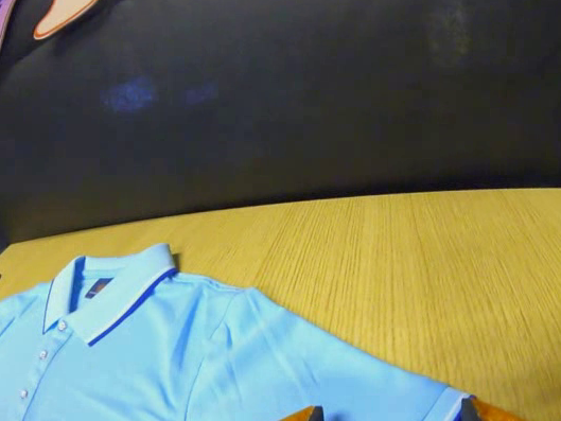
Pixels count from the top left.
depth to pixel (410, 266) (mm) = 231
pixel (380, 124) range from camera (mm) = 320
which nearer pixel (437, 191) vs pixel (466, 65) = pixel (466, 65)
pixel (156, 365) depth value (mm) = 195
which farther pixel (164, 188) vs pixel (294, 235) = pixel (164, 188)
